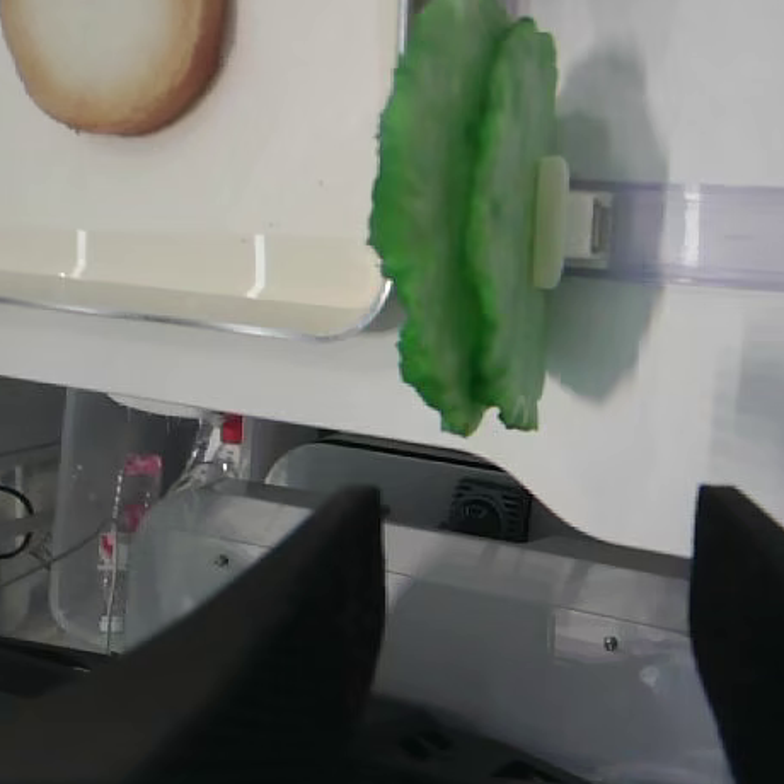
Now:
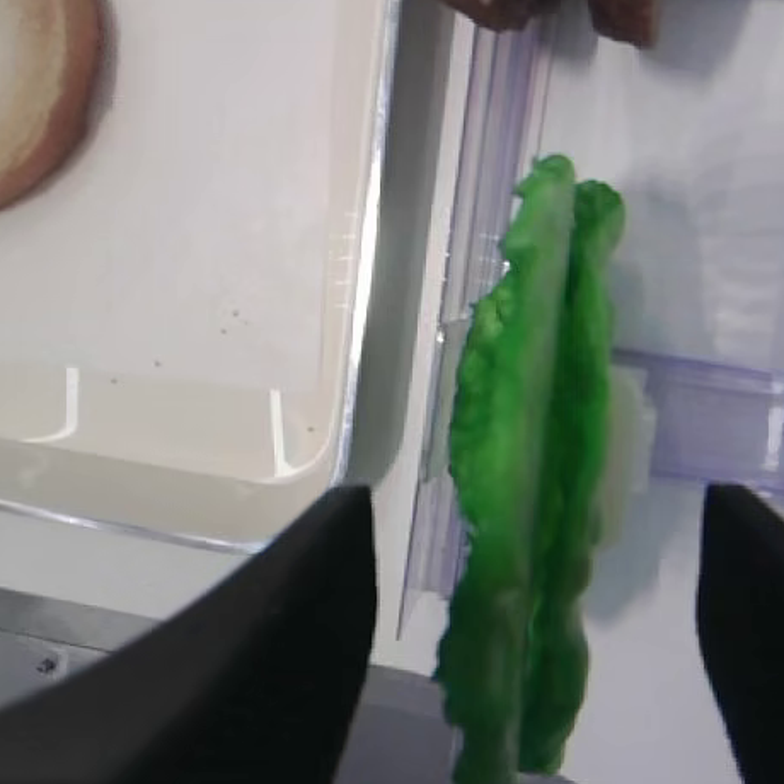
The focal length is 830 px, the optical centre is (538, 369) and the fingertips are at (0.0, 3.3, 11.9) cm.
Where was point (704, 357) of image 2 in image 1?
[657, 180]
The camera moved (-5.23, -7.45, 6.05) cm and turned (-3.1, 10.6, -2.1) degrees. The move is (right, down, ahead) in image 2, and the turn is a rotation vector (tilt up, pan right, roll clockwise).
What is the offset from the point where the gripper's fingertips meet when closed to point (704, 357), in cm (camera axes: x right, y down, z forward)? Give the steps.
Match in image 1: (657, 180)
Lens distortion: small
With the camera's turn undone = (657, 180) rotated by (3.1, -10.6, 2.1) degrees = (511, 136)
Disparity in y = 136 - 357 = -221 px
Pixels from centre = 136 - 369 = -233 px
Depth = (focal length * move down - pixels from centre * move ahead) / disparity = (830 * (-7.45) - (-233) * 6.05) / (-221) = (-6183.5 - (-1409.65)) / (-221) = -4773.85 / (-221) = 21.6 cm
Right of the camera = (x - centre x) * depth / focal length = (704 - 538) * 21.6 / 830 = 4.3 cm
Down from the camera = (y - centre y) * depth / focal length = (357 - 369) * 21.6 / 830 = -0.3 cm
Offset = (right, down, depth) - fingertips = (4.3, -0.3, 21.6) - (0.0, 3.3, 11.9) = (4.3, -3.6, 9.7) cm
Would closing now pinch that exact spot? no
